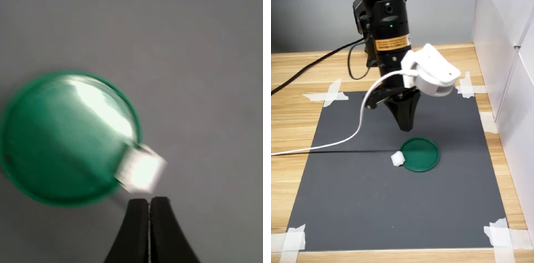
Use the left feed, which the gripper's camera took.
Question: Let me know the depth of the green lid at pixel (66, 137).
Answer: 212 mm.

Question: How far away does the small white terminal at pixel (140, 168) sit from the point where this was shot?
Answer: 215 mm.

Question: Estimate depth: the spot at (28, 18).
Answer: 201 mm.

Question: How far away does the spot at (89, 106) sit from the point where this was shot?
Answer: 212 mm.

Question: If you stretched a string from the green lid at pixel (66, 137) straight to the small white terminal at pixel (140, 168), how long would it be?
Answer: 52 mm.

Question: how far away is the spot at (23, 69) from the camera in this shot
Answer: 204 mm.

